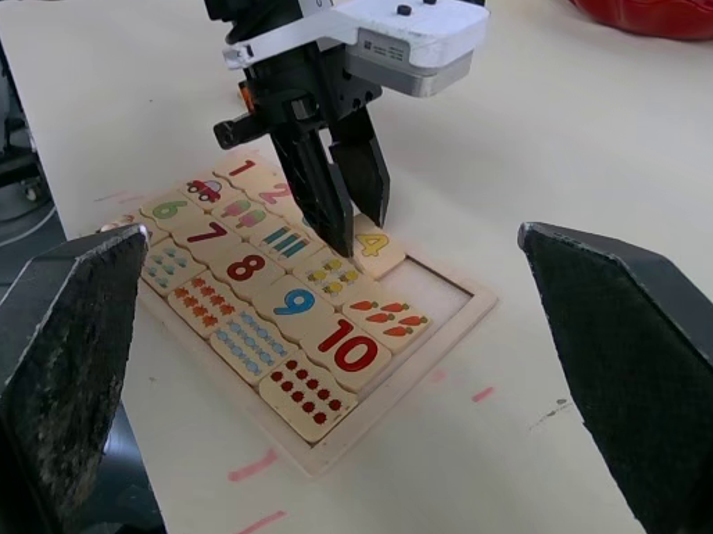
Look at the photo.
Could a parallel gripper set to 6 centimeters close around the ice-lolly picture tile at (298,390)?
Options: Yes | No
=> Yes
Where along the depth axis is the ice-lolly picture tile at (298,390), counting from the camera?
Options: 48.7 centimeters | 23.0 centimeters | 5.1 centimeters | 10.8 centimeters
=> 23.0 centimeters
